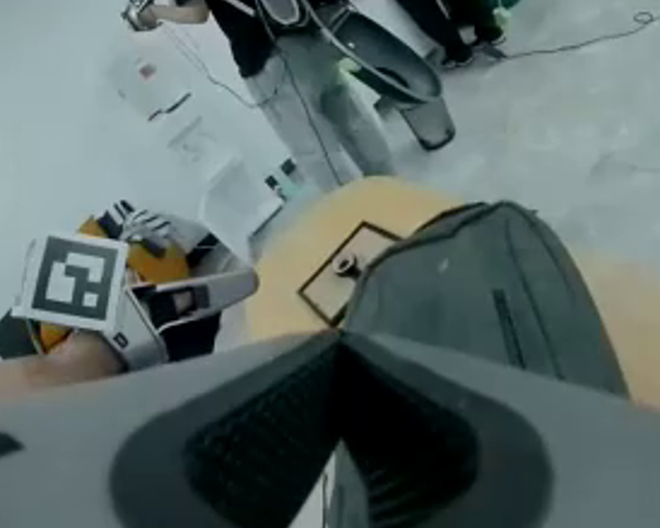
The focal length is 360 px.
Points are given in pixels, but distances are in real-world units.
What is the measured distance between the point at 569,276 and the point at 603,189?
83.1cm

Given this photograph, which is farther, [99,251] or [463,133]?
[463,133]

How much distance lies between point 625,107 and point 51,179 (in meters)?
2.674

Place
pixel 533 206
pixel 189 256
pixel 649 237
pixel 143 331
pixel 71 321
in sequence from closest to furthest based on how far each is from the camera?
pixel 71 321 < pixel 143 331 < pixel 649 237 < pixel 533 206 < pixel 189 256

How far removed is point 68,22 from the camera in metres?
1.400

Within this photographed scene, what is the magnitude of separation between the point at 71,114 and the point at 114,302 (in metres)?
1.979

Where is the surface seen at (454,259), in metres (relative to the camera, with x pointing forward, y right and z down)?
(0.467, 0.161, -0.002)

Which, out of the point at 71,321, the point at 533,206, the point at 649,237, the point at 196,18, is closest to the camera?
the point at 71,321

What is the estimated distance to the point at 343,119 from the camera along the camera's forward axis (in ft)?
3.986

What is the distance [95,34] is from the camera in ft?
4.859

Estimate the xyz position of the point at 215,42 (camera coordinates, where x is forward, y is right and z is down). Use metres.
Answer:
(1.717, -0.662, -1.186)

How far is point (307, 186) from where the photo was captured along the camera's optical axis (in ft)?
6.668

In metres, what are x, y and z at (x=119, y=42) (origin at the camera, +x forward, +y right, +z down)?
(1.546, -1.155, -1.098)

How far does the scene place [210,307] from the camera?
303mm

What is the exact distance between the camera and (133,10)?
0.978m

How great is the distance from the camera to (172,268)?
5.591 ft

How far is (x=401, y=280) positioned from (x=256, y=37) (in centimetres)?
89.7

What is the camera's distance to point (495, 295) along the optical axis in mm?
405

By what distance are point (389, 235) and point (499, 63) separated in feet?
5.098

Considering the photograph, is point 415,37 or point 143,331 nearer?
point 143,331

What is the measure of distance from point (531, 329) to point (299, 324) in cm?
47.0

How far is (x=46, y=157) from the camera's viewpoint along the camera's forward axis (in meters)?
1.629

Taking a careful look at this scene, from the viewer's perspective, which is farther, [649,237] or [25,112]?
[25,112]
